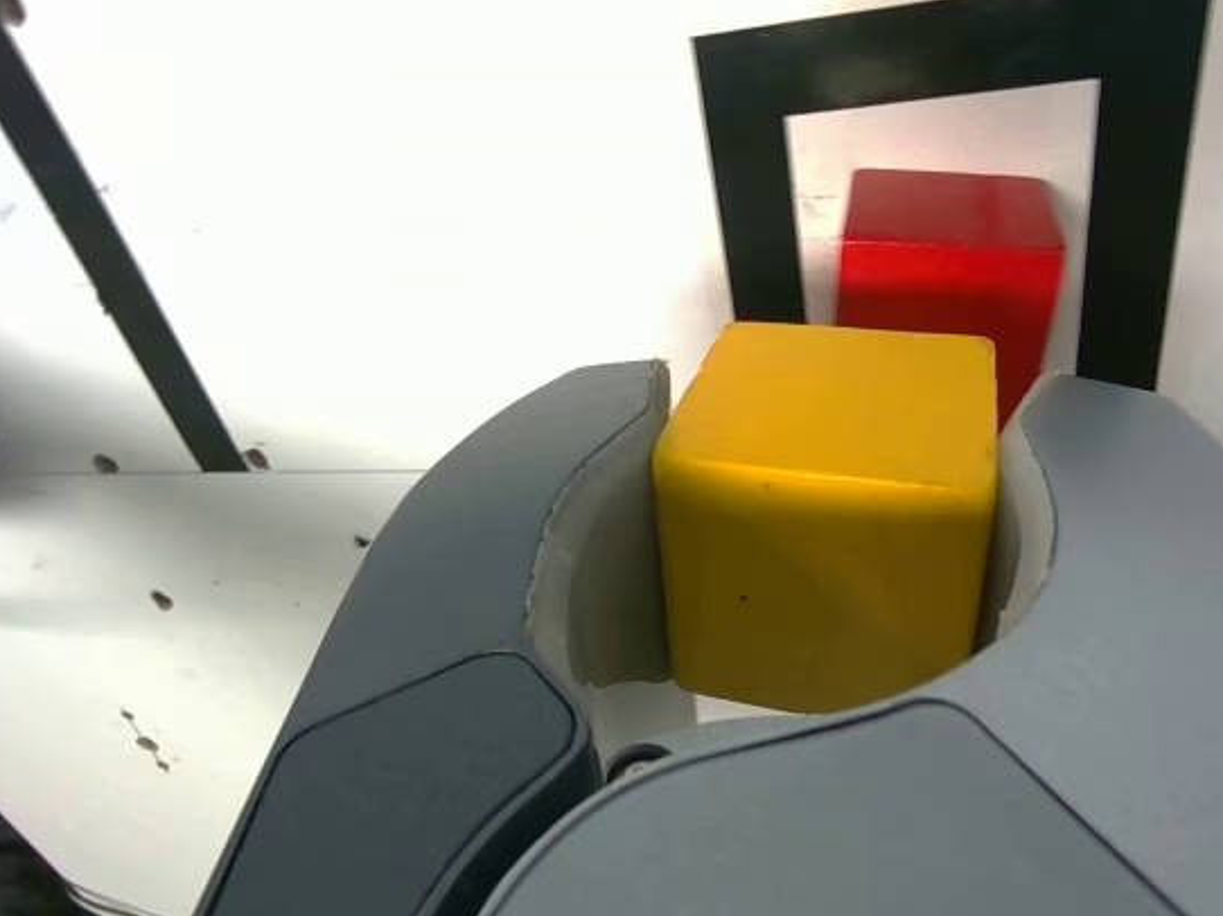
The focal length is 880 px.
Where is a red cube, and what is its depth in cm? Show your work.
Position in the image: (951, 258)
Edge pixels: (837, 269), (1057, 307)
Apparent size = √((1057 − 837)² + (307 − 269)²) = 223 px
Actual size ≈ 3.9 cm
Depth = focal length × actual size / apparent size = 880 × 3.9 / 223 = 15.4 cm
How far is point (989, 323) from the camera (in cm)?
16.1
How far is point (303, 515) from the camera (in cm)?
29.6
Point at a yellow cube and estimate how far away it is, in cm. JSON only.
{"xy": [826, 517], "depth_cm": 10.0}
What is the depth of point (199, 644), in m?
0.355
